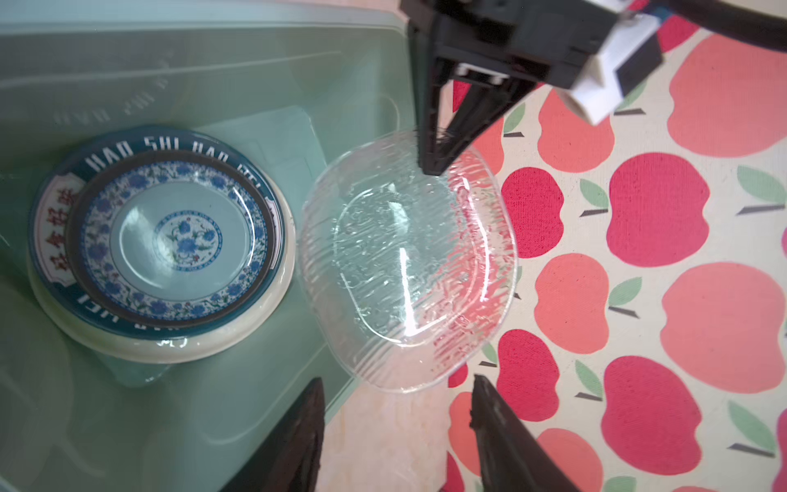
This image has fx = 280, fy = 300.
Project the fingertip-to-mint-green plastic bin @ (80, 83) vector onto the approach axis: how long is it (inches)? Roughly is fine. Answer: 5 inches
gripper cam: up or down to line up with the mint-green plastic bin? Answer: up
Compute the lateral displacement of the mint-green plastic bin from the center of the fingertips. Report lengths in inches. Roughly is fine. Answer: left: 7 inches
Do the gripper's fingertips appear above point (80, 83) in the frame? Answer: no
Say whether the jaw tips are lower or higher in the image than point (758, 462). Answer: higher
